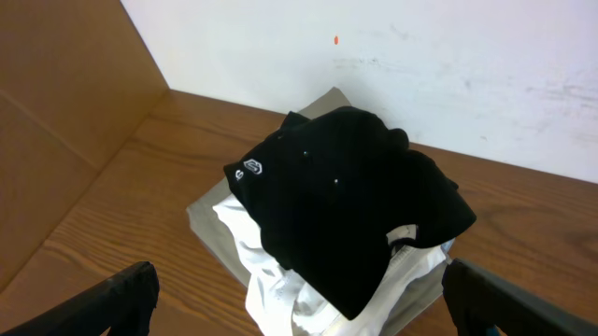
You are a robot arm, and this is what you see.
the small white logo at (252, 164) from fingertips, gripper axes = Move 5 centimetres left, 8 centimetres down and 24 centimetres forward.
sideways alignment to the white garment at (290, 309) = 1 centimetre left.
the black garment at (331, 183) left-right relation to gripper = Right.
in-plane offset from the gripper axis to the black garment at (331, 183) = In the gripper's own frame, pointing the fingers straight at the black garment at (331, 183) calls for a shift of 3 centimetres right and 8 centimetres down.
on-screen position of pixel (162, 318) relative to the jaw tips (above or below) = Below.
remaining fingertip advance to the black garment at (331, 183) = 21 centimetres.
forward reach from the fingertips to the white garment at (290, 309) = 13 centimetres.
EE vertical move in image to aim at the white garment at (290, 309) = Down.
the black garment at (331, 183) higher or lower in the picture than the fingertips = Higher.
